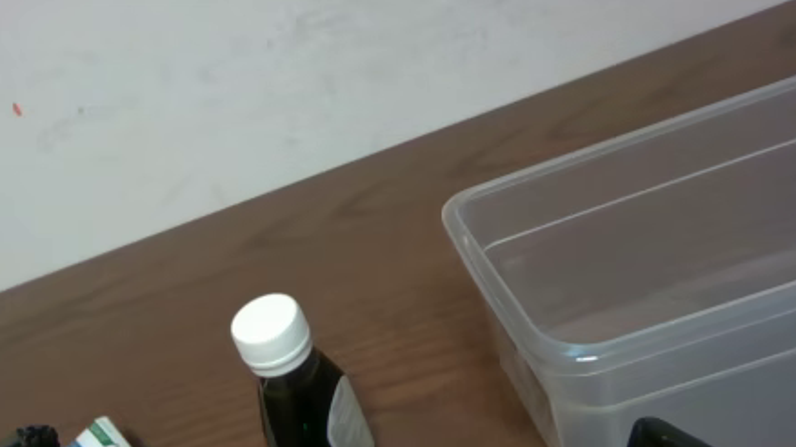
### Which half of the picture would contain the white cap located at [271, 326], left or right, after a flip that keeps the left and right edges where they are?
Left.

### Ranking the objects by how close they appear to the image's bottom edge, closest first, does the dark bottle located at [315, 424] rank above the white cap located at [271, 326]?
Yes.

### Someone sees this photo reflected in a mirror. Which half, right or left, should they look at to find the white cap located at [271, 326]?
Right.

